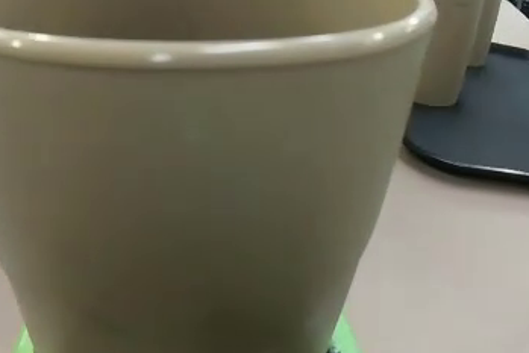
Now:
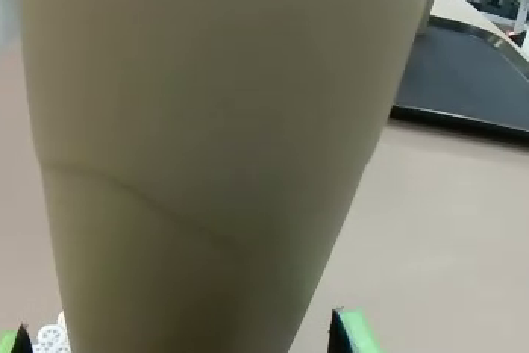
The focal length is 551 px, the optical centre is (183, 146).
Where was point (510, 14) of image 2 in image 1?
out of view
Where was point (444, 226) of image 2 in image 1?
[495, 304]
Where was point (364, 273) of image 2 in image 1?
out of view
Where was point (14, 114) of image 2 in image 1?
hidden
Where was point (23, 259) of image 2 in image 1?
out of view
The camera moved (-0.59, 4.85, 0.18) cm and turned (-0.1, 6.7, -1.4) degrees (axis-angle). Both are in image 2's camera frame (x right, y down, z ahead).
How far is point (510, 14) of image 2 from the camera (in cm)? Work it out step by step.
Same point in image 1: out of view, so can't triangulate
Estimated depth ~ 244.6 cm
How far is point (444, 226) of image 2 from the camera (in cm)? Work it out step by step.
Same point in image 1: (495, 304)
Lens distortion: too large to triangulate
Estimated depth ~ 28.8 cm
